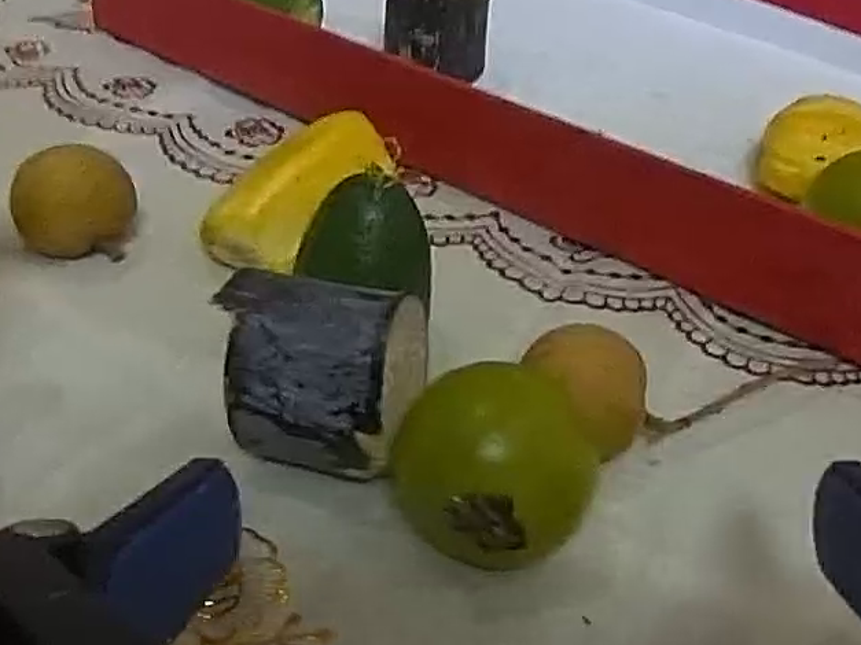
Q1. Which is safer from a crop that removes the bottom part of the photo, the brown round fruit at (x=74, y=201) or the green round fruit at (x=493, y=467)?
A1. the brown round fruit

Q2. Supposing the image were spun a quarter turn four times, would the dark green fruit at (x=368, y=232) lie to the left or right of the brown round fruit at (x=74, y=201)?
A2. right

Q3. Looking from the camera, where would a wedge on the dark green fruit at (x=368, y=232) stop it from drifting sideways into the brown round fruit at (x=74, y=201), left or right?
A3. left

